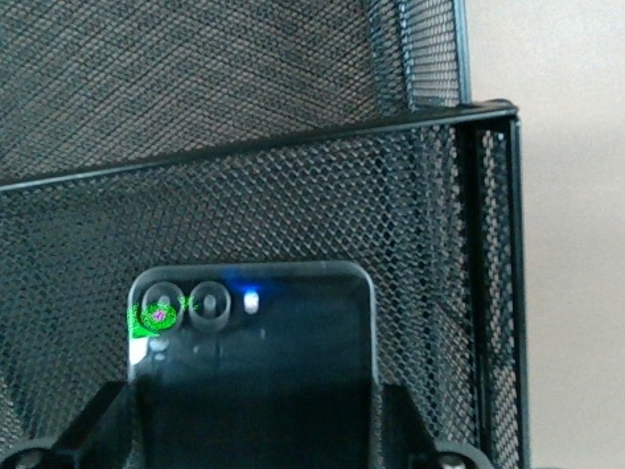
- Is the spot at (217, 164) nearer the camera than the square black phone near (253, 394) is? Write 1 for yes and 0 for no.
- 0
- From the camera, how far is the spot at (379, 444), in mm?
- About 155 millimeters.
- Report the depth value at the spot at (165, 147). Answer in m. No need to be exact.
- About 0.27 meters.
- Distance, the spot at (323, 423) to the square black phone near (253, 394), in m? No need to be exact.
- About 0.02 meters.
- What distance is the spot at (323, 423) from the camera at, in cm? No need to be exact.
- About 15 centimeters.
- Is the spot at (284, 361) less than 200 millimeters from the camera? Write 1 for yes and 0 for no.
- 1
